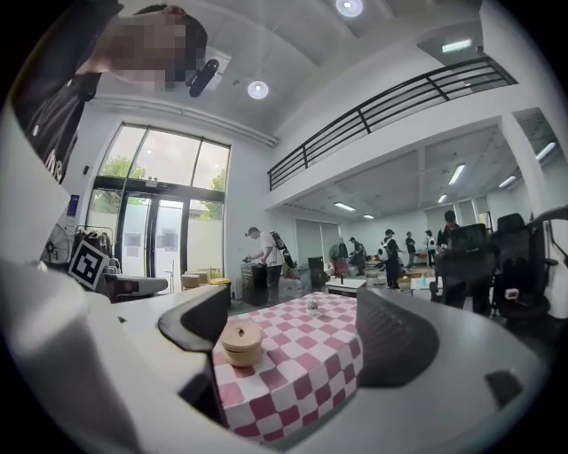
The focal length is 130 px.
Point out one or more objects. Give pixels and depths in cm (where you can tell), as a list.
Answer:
- box (241,343): 33.4 cm
- table (311,382)

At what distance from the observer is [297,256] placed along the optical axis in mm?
4519

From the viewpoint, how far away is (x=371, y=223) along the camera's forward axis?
19.108 ft

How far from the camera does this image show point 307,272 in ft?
12.699

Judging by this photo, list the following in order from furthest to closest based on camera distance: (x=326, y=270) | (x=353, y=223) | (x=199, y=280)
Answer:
(x=353, y=223), (x=326, y=270), (x=199, y=280)

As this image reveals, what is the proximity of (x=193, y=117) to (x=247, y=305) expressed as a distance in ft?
16.434

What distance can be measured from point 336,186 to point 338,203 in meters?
0.641

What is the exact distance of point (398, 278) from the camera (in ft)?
9.103

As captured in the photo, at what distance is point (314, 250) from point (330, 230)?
1.551 meters

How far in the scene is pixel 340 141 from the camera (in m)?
2.282

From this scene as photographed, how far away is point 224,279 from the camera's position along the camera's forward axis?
2.561 m

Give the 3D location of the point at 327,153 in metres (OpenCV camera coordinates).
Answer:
(0.823, -1.507, 2.625)

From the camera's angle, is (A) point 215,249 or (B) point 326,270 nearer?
(A) point 215,249

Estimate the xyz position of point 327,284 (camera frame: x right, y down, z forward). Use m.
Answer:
(0.686, 1.059, 2.174)

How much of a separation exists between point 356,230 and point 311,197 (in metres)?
3.850

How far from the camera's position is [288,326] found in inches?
22.91

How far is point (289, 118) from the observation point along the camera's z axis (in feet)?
11.119

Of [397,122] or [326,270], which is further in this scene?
[326,270]
